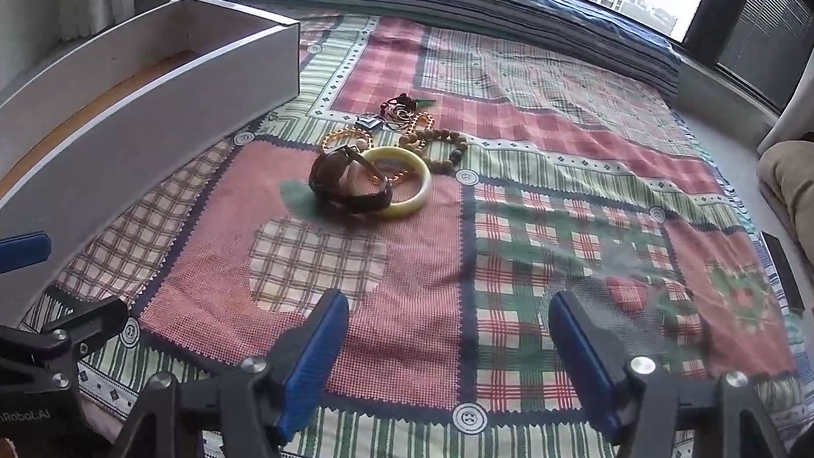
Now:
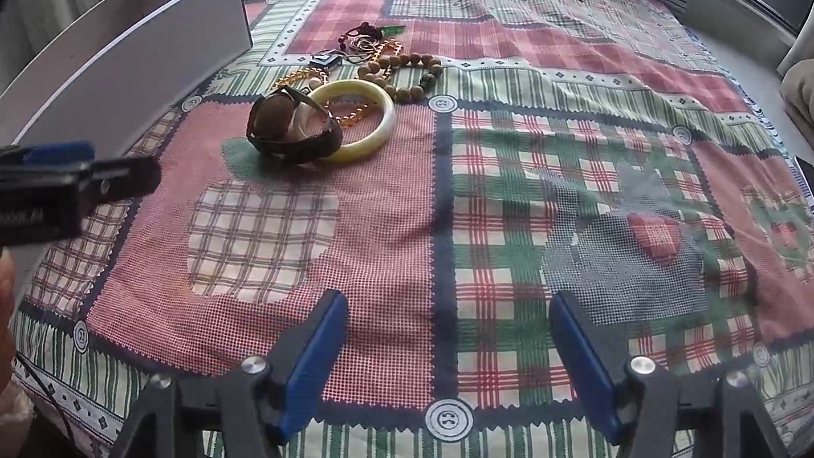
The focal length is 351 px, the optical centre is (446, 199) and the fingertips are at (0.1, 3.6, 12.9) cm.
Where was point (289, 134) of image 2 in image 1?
[342, 186]
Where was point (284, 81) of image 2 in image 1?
[332, 136]
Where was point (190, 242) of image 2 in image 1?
[251, 265]
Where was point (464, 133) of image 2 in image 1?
[485, 205]
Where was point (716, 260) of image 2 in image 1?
[675, 316]
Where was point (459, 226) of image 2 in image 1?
[479, 277]
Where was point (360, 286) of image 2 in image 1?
[405, 315]
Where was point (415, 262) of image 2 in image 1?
[447, 301]
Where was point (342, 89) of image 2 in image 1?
[387, 154]
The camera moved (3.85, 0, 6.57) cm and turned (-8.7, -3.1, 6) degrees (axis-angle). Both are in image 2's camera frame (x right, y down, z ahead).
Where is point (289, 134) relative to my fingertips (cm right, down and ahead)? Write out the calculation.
Same point in image 1: (342, 186)
Lens distortion: too large to triangulate
Depth ~ 23.7 cm
Right of the camera ~ -11.6 cm
Down from the camera ~ -4.8 cm
From the fingertips = (right, down, depth) - fingertips = (-11.6, -4.8, 23.7) - (0.1, 3.6, 12.9) = (-11.7, -8.4, 10.8) cm
Between the fingers? no
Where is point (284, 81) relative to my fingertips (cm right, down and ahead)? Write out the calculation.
Same point in image 1: (332, 136)
Lens distortion: too large to triangulate
Depth ~ 28.9 cm
Right of the camera ~ -15.2 cm
Down from the camera ~ -11.1 cm
From the fingertips = (right, down, depth) - fingertips = (-15.2, -11.1, 28.9) - (0.1, 3.6, 12.9) = (-15.3, -14.7, 16.0) cm
Between the fingers? no
